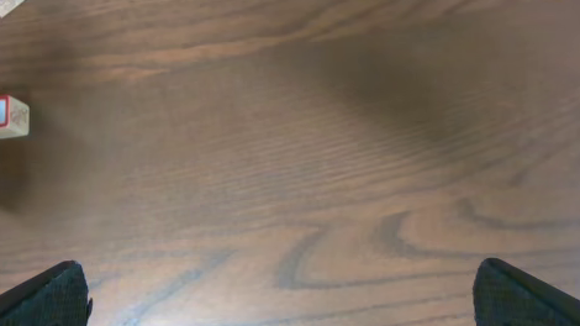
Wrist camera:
**From fingertips to the cube at (3,112), what's the distance? No need to be exact. Tell me briefly.**
Something like 14 inches.

